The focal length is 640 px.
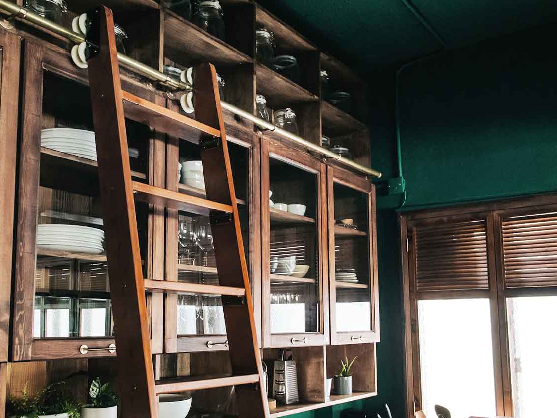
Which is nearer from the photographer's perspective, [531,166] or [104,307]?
[104,307]

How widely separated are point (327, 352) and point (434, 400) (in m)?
0.61

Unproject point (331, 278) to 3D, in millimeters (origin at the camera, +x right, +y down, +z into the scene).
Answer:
(246, 322, 2991)

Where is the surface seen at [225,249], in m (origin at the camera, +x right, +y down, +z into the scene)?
(-0.16, 0.12, 1.89)

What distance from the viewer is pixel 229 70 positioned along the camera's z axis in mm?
2741

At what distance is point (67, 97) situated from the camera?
71.4 inches

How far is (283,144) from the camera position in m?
2.80

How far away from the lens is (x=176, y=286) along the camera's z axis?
64.2 inches

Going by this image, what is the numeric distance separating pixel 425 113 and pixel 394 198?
1.63 ft

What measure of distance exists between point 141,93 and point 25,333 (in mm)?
851

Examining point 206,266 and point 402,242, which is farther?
point 402,242

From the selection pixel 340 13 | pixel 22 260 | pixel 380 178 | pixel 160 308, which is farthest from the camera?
pixel 380 178

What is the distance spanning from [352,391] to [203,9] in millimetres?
2096

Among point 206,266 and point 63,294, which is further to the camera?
point 206,266

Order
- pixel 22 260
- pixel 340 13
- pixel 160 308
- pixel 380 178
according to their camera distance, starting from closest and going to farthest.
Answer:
1. pixel 22 260
2. pixel 160 308
3. pixel 340 13
4. pixel 380 178

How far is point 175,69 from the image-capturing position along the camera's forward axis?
2.33m

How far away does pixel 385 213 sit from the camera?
3.68m

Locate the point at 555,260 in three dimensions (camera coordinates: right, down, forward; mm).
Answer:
(1314, 243, 3127)

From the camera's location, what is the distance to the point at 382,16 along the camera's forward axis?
3.14 m

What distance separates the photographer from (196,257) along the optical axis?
2.13 m

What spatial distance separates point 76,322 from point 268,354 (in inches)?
58.0

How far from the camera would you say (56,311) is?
5.59ft

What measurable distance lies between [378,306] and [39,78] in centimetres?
221
